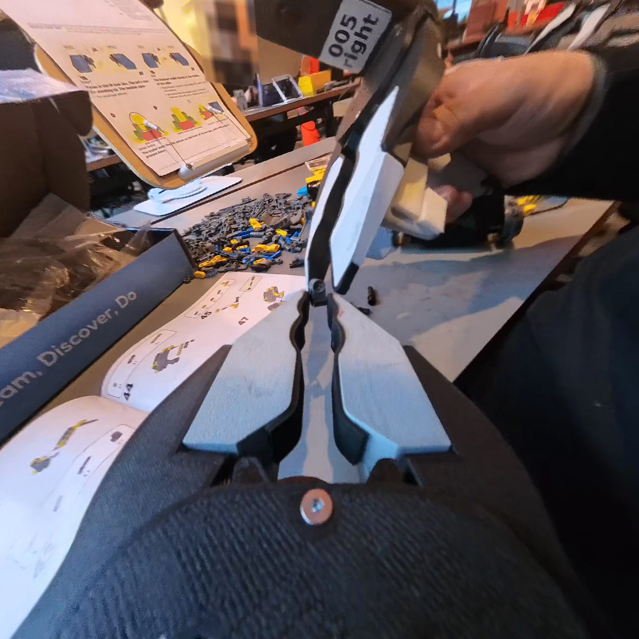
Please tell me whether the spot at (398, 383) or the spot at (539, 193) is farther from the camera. the spot at (539, 193)
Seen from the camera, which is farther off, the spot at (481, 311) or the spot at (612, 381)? the spot at (481, 311)
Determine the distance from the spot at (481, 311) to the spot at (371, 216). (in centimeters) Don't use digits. fourteen centimetres
